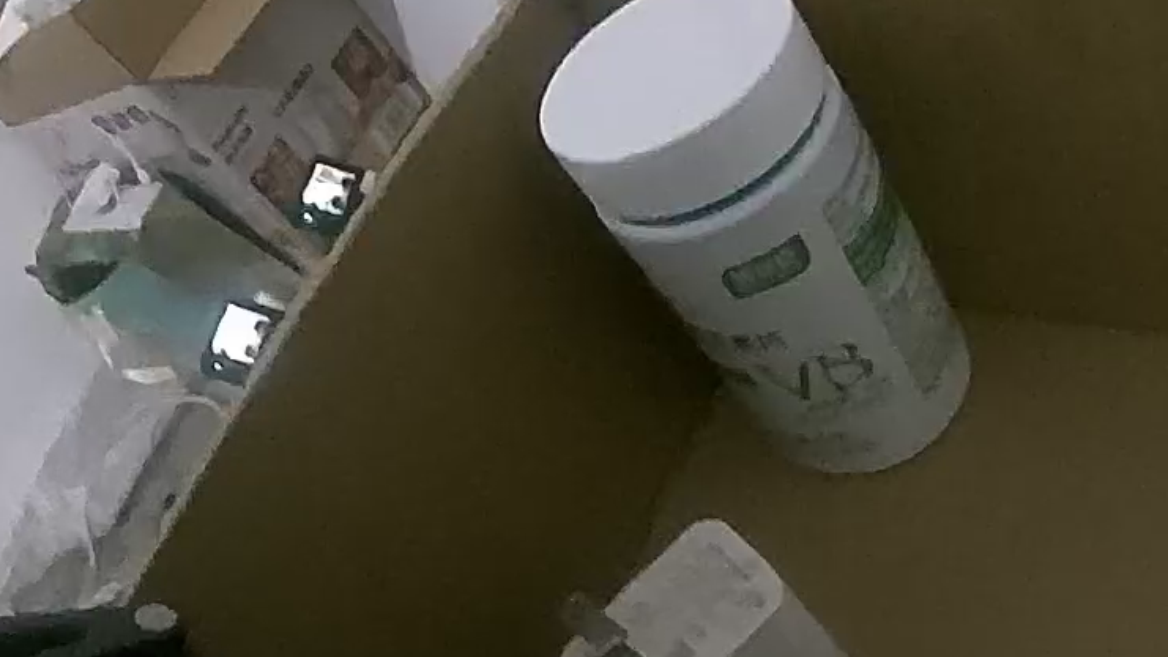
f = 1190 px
Q1. Would you mind estimating how wide the white jar is?
a. 10.0 cm
b. 21.2 cm
c. 2.3 cm
d. 4.8 cm
A1. d. 4.8 cm

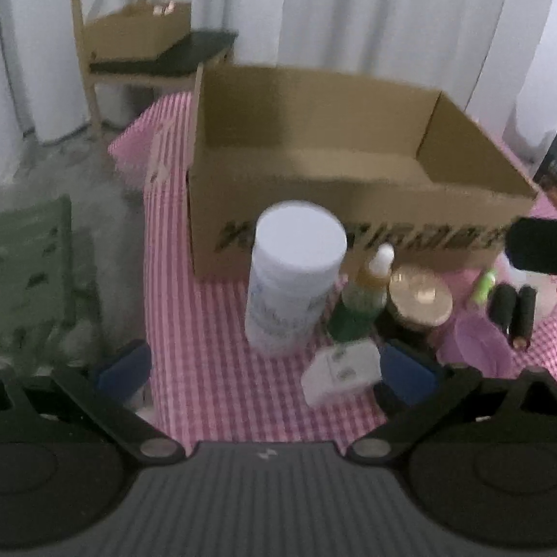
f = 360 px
Q2. Would you mind estimating how wide the white bottle at (299, 250) is?
a. 4.8 cm
b. 10.5 cm
A2. a. 4.8 cm

